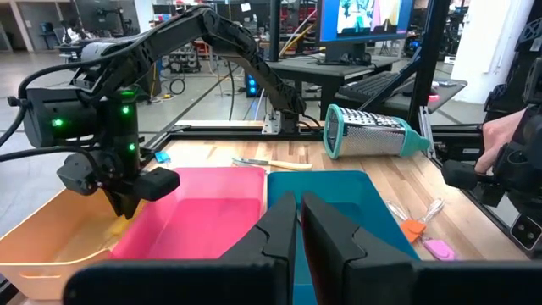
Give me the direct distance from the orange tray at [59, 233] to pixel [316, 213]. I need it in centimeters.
49.2 centimeters.
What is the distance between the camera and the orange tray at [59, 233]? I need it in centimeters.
42.0 centimeters.
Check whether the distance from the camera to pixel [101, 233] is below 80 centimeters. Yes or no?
Yes.
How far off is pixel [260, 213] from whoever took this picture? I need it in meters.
0.478 meters.
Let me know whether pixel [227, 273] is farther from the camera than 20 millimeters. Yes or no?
Yes.
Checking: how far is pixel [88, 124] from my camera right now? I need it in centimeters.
35.2 centimeters.
